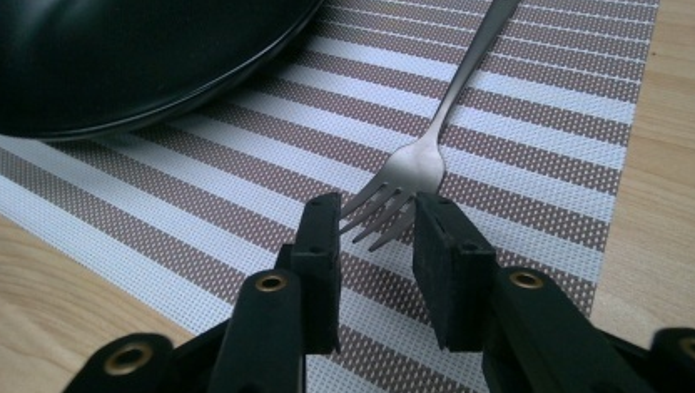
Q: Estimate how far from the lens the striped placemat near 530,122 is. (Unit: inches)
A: 5.7 in
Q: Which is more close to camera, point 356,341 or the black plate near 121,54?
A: Point 356,341
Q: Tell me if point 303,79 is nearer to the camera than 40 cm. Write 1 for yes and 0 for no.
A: 1
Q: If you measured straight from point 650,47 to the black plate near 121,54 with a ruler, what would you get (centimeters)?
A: 25.9 cm
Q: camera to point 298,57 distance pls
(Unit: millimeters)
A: 186 mm
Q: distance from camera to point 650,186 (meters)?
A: 0.126 m
